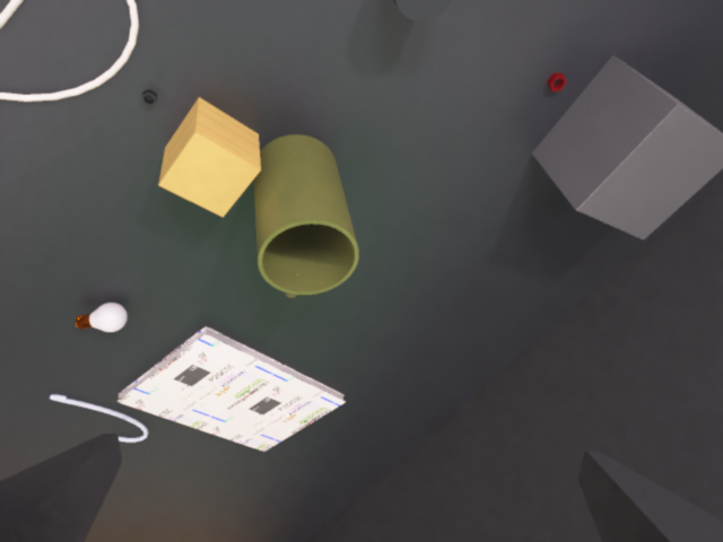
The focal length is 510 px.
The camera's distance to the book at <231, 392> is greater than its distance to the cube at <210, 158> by 27.4 centimetres.
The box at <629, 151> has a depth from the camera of 38.4 centimetres.
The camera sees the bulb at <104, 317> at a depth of 49.3 centimetres.
